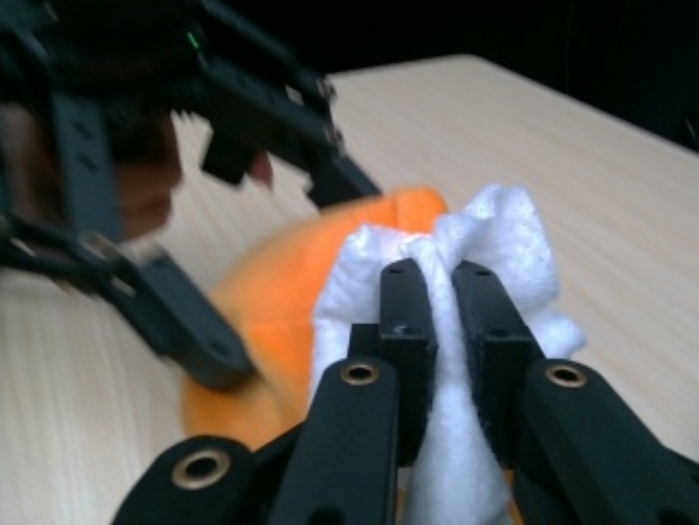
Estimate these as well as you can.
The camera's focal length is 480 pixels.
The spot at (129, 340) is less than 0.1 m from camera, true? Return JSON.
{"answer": false}

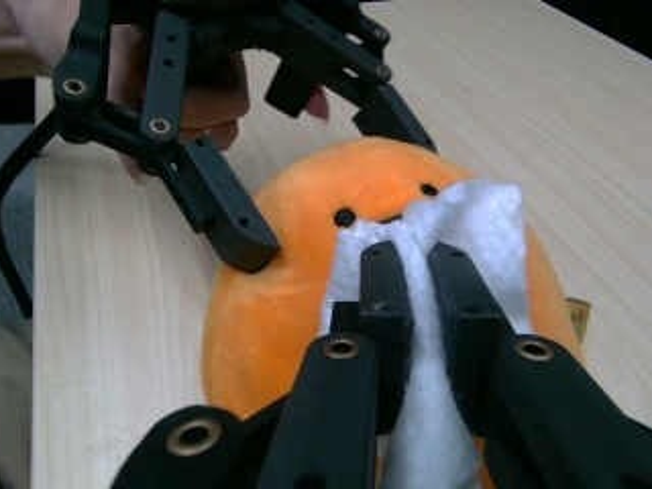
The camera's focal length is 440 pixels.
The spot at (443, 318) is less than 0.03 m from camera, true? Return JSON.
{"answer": false}

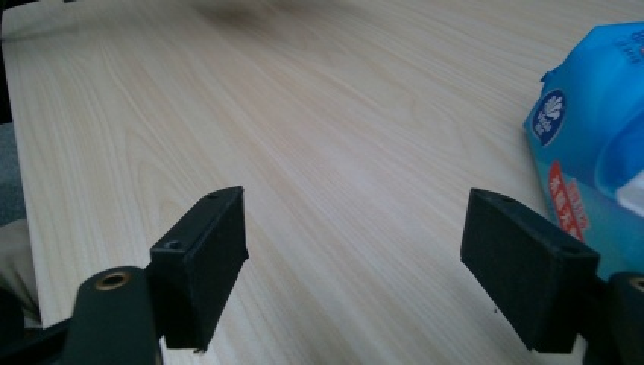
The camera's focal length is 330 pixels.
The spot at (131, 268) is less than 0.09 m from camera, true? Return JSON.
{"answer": true}

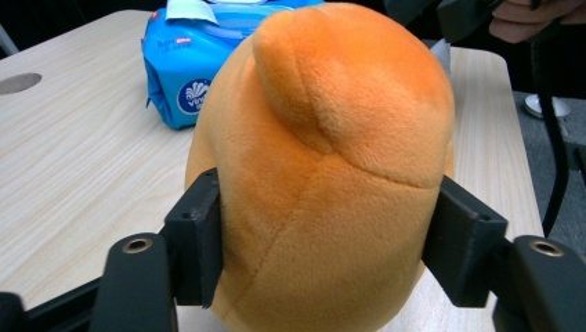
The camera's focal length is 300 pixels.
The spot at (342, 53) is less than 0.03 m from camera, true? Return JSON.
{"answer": false}

